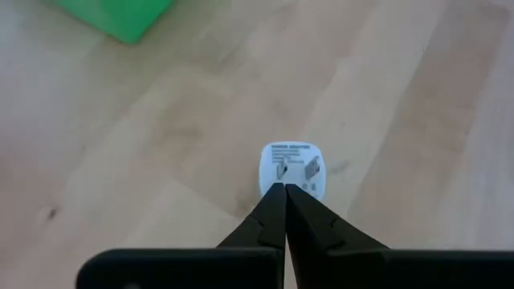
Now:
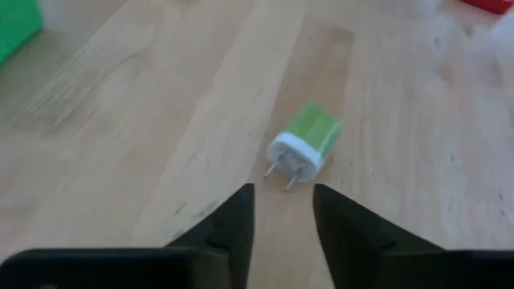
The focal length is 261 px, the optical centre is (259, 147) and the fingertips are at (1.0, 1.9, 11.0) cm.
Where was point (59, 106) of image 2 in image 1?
[218, 47]
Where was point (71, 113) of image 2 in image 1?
[228, 56]
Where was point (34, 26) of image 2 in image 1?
out of view
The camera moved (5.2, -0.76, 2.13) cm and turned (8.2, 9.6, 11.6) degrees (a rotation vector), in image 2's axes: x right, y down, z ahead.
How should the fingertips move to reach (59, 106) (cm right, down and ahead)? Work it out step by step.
Match in image 1: (218, 47)
Lens distortion: small
Corrected for the turn = (218, 47) rotated by (-8.2, -9.6, -11.6) degrees = (158, 99)
Shift in x = 158 - 59 = 99 px
Pixels from centre = 158 - 259 = -101 px
Depth = (focal length * move right - pixels from centre * move ahead) / shift = (261 * 5.2 - (-101) * 2.13) / 99 = (1357.2 - (-215.13)) / 99 = 1572.33 / 99 = 15.9 cm
Right of the camera = (x - centre x) * depth / focal length = (59 - 259) * 15.9 / 261 = -12.2 cm
Down from the camera = (y - centre y) * depth / focal length = (106 - 147) * 15.9 / 261 = -2.5 cm
From the fingertips = (right, down, depth) - fingertips = (-12.2, -2.5, 15.9) - (1.0, 1.9, 11.0) = (-13.2, -4.4, 4.9) cm
Is that point where the fingertips would close? no
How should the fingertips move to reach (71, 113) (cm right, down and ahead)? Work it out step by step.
Match in image 1: (228, 56)
Lens distortion: small
Corrected for the turn = (228, 56) rotated by (-8.2, -9.6, -11.6) degrees = (170, 106)
Shift in x = 170 - 71 = 99 px
Pixels from centre = 170 - 259 = -89 px
Depth = (focal length * move right - pixels from centre * move ahead) / shift = (261 * 5.2 - (-89) * 2.13) / 99 = (1357.2 - (-189.57)) / 99 = 1546.77 / 99 = 15.6 cm
Right of the camera = (x - centre x) * depth / focal length = (71 - 259) * 15.6 / 261 = -11.2 cm
Down from the camera = (y - centre y) * depth / focal length = (113 - 147) * 15.6 / 261 = -2.0 cm
From the fingertips = (right, down, depth) - fingertips = (-11.2, -2.0, 15.6) - (1.0, 1.9, 11.0) = (-12.2, -3.9, 4.6) cm
Is that point where the fingertips would close? no
